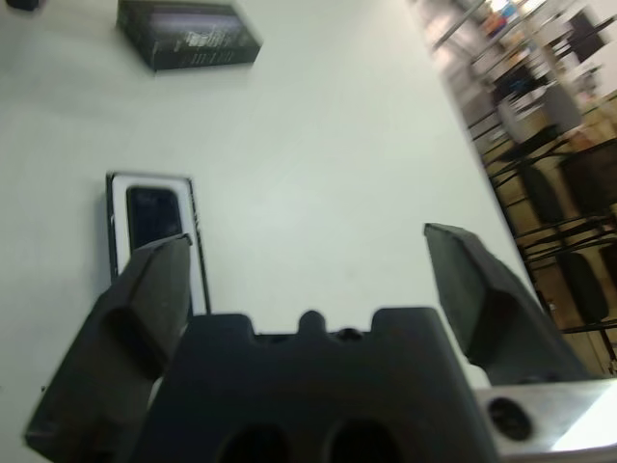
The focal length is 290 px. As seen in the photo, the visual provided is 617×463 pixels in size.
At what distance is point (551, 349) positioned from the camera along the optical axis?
0.204ft

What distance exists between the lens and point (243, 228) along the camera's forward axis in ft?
0.767

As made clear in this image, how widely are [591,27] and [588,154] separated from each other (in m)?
1.514

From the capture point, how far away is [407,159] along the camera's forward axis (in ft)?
1.362

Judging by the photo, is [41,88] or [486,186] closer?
[41,88]

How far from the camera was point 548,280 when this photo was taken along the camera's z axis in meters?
1.922

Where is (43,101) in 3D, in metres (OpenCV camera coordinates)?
(-0.184, -0.098, 0.185)

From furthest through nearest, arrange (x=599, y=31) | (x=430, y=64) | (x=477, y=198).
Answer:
1. (x=599, y=31)
2. (x=430, y=64)
3. (x=477, y=198)

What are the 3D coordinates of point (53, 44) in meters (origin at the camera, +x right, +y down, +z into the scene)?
(-0.195, -0.149, 0.200)

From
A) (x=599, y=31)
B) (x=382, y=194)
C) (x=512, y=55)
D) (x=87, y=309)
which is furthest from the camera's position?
(x=512, y=55)

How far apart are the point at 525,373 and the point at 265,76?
344mm

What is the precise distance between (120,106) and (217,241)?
0.409 feet

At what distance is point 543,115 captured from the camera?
190.4 centimetres

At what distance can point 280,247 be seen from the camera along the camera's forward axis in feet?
0.808

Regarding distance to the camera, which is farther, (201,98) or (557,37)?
(557,37)

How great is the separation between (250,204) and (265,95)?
0.455 ft

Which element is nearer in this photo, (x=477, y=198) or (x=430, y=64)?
(x=477, y=198)

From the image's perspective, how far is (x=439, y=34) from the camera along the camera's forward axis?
288.2 centimetres

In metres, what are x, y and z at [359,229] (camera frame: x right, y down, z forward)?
(0.044, -0.020, 0.308)

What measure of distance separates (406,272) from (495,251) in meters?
0.231

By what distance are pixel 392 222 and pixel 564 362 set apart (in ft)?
0.958

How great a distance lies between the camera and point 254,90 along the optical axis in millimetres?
298

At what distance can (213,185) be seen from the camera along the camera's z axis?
9.15 inches
